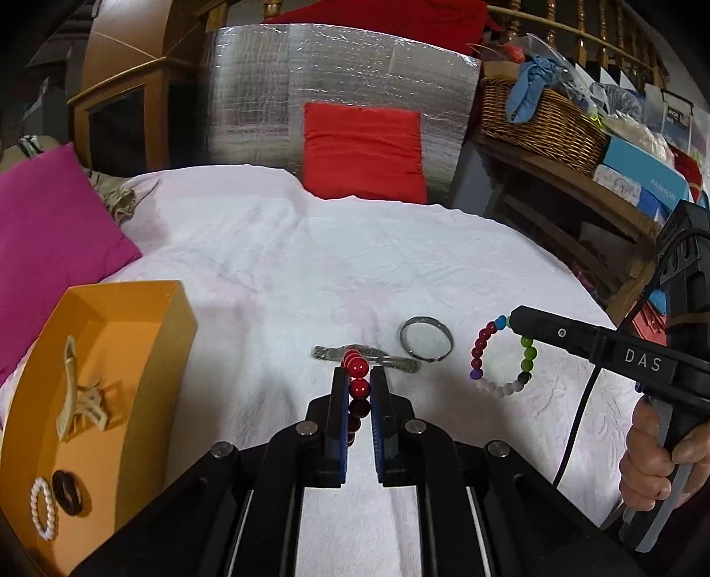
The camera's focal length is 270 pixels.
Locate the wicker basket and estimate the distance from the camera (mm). <541, 124>, 498 mm
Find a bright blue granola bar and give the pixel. No bright blue granola bar in view, so I can't say.
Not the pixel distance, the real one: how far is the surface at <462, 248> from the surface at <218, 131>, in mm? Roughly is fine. Estimated: 919 mm.
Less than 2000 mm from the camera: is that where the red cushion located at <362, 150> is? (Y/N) Y.
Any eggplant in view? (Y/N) N.
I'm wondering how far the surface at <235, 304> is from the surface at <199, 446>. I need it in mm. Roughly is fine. Approximately 175 mm.
